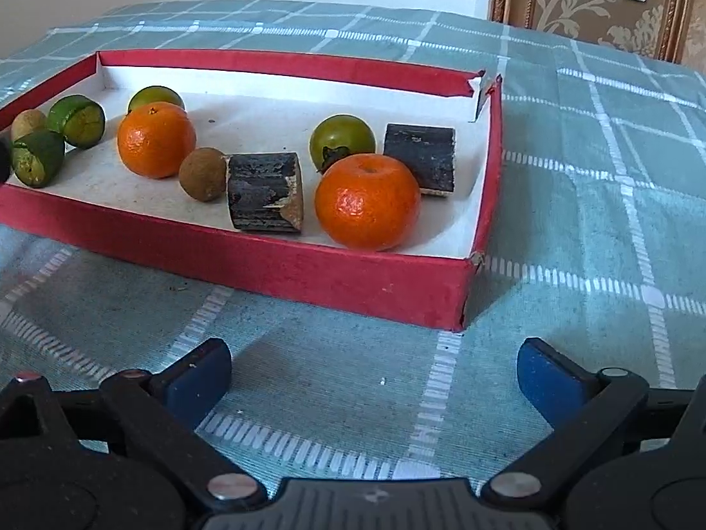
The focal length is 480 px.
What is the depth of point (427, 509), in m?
0.05
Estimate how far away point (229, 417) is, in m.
0.14
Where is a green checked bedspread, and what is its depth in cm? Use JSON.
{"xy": [674, 234], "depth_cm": 22.5}
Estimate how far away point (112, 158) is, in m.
0.26
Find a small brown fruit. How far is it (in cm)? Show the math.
Pixel: (203, 170)
Edges: (202, 148), (202, 201)
Size in the image = 201 - 148 = 53 px
True size: about 2.6 cm
Distance = focal length * true size / size in the image = 480 * 2.6 / 53 = 23.5 cm
